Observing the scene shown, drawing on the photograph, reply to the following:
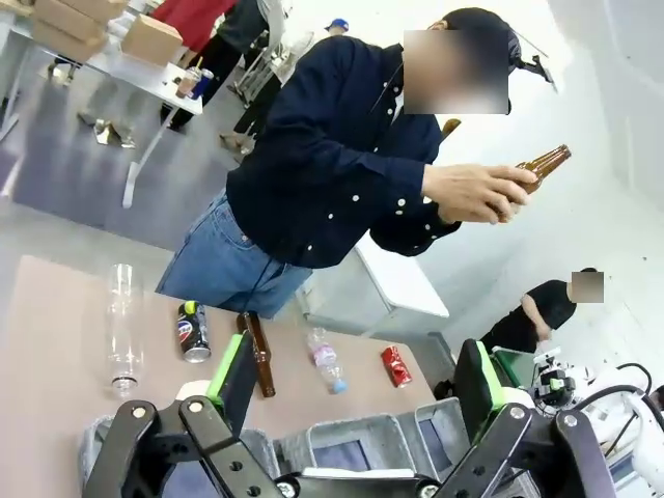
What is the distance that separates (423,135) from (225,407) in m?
0.819

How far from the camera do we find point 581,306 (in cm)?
281.4

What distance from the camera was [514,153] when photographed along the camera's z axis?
88.27 inches

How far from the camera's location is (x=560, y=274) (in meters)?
3.014

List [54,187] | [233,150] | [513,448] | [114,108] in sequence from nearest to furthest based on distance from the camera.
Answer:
[513,448], [54,187], [114,108], [233,150]

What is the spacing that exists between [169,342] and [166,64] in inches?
58.95

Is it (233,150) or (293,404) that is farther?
(233,150)

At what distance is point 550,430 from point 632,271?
3.507 metres

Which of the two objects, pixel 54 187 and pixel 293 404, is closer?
pixel 293 404

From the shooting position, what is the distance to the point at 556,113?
2053mm

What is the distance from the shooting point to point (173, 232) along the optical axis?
227.7 cm

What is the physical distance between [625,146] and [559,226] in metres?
1.080

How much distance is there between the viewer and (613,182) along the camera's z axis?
2.727 m

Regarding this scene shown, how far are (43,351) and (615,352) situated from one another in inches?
140.84

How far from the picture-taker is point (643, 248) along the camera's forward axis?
2460 mm

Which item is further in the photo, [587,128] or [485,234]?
[485,234]

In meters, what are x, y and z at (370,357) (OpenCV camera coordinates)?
(0.116, 0.308, 1.095)

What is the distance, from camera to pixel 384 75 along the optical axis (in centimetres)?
70.6

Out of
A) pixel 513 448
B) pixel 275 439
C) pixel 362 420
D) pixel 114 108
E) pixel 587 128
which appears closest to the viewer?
pixel 513 448

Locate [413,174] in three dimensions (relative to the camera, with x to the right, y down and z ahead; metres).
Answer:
(0.135, -0.132, 0.605)

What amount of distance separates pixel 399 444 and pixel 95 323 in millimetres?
667

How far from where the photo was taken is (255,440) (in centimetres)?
54.0

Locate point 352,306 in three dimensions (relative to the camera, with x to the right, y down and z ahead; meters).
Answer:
(0.144, 0.375, 2.689)
